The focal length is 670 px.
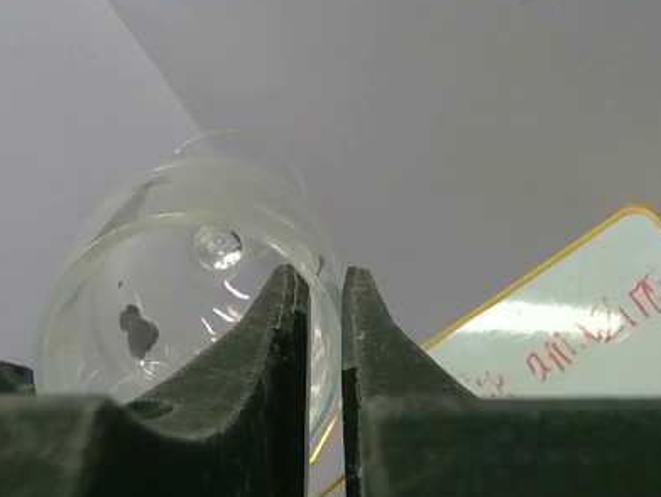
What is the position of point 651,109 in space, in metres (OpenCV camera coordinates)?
(0.310, -0.134, 0.618)

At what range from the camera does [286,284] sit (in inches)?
5.19

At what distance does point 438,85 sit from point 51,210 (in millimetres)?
524

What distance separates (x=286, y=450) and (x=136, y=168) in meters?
0.915

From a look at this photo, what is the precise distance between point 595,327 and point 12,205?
70.7cm

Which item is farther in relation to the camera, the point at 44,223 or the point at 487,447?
the point at 44,223

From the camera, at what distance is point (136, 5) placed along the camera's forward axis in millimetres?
965

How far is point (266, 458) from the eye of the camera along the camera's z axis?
0.081 meters

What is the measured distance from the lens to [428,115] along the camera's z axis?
0.775 meters

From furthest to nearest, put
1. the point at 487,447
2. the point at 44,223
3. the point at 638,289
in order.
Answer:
1. the point at 44,223
2. the point at 638,289
3. the point at 487,447

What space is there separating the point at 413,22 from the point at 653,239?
1.122ft

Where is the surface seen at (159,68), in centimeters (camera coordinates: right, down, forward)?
(-26.4, -27.9, 101.7)

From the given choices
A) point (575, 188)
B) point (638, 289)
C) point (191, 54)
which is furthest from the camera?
point (191, 54)

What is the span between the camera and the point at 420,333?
1.018 metres

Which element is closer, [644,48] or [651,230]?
[644,48]

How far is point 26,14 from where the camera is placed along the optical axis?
913mm

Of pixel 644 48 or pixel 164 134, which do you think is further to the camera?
pixel 164 134

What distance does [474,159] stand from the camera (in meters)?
0.773

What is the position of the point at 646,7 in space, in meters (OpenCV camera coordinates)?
(0.283, -0.215, 0.567)

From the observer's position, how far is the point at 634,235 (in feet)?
2.214

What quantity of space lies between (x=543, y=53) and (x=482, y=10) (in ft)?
0.249

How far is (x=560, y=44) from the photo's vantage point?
2.072 ft

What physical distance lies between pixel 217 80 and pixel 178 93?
0.102 meters
